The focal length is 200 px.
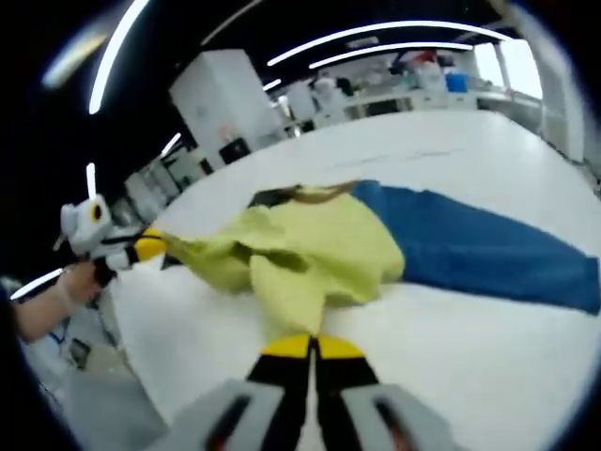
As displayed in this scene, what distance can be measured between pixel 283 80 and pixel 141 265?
6.21 metres

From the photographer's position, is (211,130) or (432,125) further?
(211,130)

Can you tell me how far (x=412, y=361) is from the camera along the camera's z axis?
0.12 m

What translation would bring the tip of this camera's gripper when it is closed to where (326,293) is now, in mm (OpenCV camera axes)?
(4, -9, 46)

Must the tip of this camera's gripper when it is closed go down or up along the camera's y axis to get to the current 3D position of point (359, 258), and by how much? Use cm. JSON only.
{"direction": "up", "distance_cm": 3.9}

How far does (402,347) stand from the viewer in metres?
0.13

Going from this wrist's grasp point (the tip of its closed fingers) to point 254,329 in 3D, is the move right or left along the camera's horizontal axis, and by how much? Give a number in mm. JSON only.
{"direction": "left", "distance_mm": 70}

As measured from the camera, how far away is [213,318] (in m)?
0.23

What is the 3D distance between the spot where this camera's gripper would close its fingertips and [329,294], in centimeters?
4.9

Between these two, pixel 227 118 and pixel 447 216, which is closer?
pixel 447 216

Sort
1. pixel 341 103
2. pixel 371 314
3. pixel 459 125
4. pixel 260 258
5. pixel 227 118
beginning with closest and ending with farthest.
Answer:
pixel 371 314 < pixel 260 258 < pixel 459 125 < pixel 341 103 < pixel 227 118

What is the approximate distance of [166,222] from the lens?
878 millimetres

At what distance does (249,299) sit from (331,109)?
234.3cm

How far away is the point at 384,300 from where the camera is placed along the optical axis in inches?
6.41

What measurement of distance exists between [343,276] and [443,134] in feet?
1.67

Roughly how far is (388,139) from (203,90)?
9.541 feet

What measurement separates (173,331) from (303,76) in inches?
258.00

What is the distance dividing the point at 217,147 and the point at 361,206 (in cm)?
301.6

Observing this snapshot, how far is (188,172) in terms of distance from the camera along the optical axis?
4520 mm

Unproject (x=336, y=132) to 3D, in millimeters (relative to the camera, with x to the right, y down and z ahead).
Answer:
(116, -465, 741)

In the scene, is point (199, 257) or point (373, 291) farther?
point (199, 257)

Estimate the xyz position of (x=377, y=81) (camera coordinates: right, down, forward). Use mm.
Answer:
(1931, -4536, 3918)

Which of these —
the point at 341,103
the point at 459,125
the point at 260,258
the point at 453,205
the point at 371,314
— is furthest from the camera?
the point at 341,103

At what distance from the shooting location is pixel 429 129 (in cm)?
44.5

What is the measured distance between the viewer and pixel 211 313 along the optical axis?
0.23 meters

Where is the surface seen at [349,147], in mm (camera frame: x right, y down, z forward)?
(119, -279, 523)

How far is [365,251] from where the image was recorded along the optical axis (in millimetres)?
204
